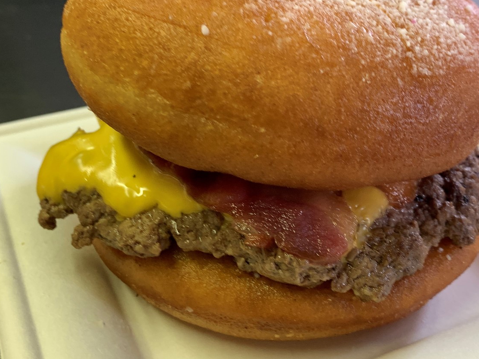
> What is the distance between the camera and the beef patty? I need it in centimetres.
16.8 cm.
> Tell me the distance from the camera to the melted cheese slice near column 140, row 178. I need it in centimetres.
17.5 cm.
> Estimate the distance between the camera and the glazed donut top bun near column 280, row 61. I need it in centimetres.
14.6 cm.
